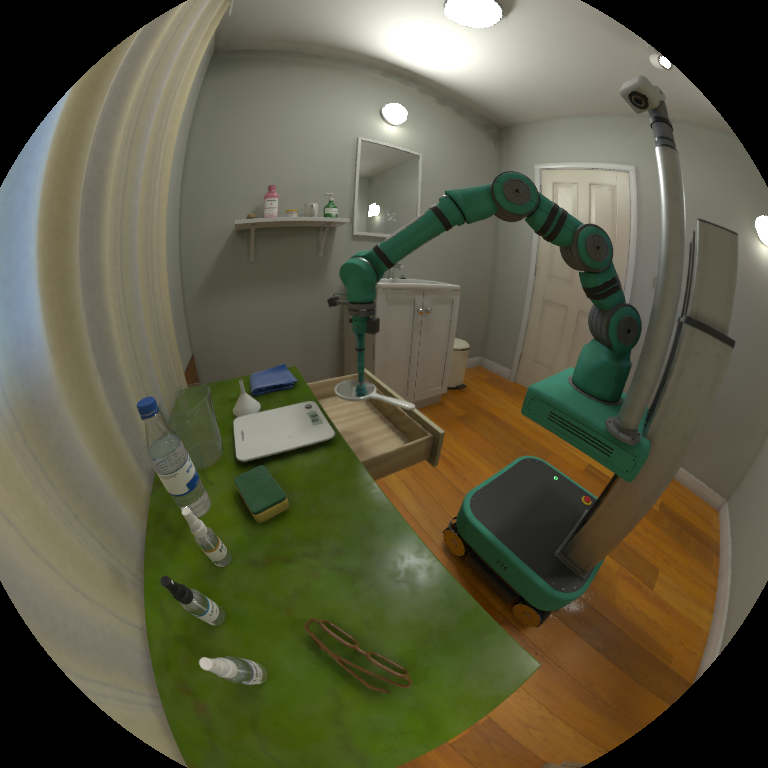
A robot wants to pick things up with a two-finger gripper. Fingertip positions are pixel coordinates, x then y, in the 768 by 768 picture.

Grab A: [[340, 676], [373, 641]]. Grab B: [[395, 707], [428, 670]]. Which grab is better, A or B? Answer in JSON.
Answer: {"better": "A", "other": "off_balance"}

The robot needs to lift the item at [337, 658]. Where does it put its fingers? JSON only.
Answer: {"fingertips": [[339, 675], [371, 640]]}

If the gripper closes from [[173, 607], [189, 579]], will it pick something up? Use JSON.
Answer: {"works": true}

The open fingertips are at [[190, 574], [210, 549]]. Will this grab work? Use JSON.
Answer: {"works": false, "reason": "misses"}

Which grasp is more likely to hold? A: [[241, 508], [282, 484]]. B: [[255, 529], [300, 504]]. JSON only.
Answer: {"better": "A", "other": "slips"}

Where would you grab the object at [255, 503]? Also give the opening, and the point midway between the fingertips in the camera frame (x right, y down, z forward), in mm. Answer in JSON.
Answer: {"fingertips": [[240, 506], [282, 485]], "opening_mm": 87, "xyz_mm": [-210, 193, 385]}

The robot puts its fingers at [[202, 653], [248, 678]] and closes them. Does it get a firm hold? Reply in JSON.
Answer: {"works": true}

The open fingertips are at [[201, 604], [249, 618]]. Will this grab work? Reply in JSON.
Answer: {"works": false, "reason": "misses"}

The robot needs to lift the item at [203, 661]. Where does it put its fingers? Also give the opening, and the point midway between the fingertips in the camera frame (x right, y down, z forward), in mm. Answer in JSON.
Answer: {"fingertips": [[198, 654], [253, 679]], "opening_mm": 59, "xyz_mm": [-140, 248, 94]}

